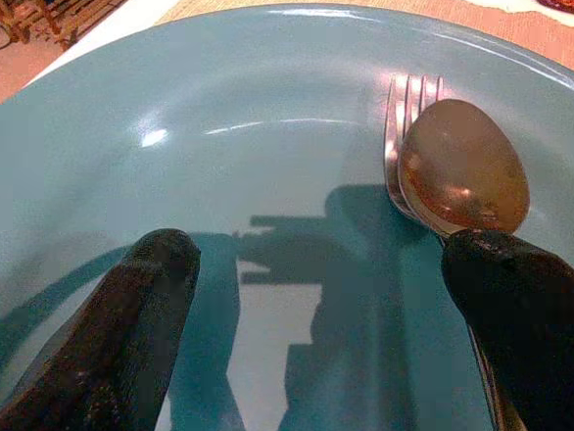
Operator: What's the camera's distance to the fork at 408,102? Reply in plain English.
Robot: The fork at 408,102 sits about 134 millimeters away.
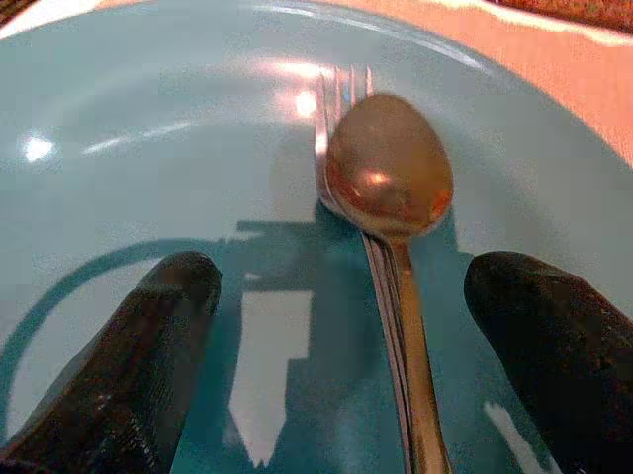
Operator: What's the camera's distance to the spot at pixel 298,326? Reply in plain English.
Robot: The spot at pixel 298,326 sits about 109 millimeters away.
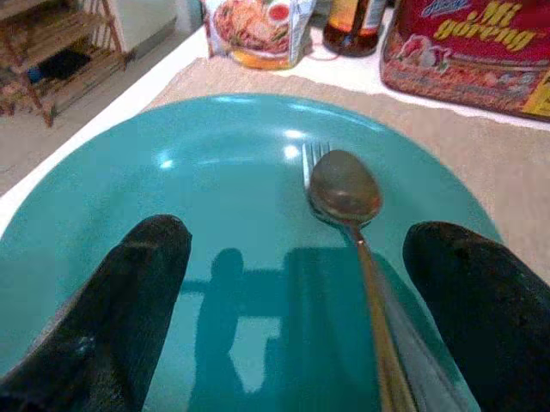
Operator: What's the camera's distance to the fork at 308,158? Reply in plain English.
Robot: The fork at 308,158 sits about 216 millimeters away.
